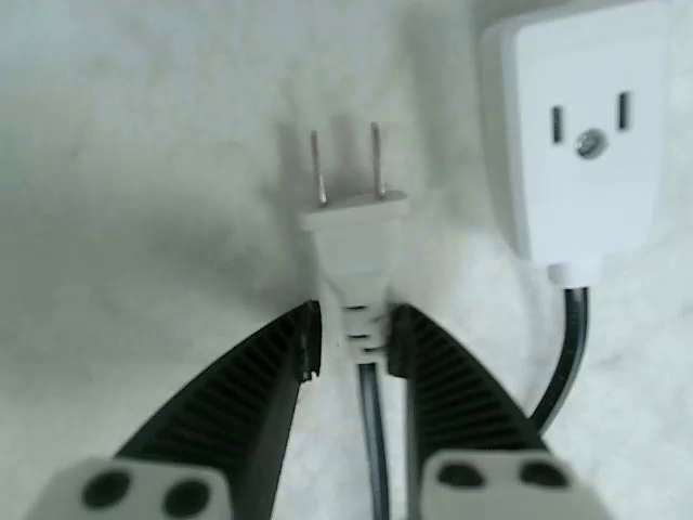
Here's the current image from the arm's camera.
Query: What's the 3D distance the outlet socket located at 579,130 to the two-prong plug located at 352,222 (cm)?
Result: 5.2 cm
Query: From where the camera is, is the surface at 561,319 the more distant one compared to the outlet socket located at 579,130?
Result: yes
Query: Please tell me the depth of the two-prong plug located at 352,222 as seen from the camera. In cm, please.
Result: 11.6 cm
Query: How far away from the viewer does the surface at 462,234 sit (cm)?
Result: 12.5 cm
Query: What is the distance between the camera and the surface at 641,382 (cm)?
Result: 13.9 cm
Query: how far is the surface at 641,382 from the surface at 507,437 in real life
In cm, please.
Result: 7.7 cm
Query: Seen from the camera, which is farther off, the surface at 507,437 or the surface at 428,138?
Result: the surface at 428,138
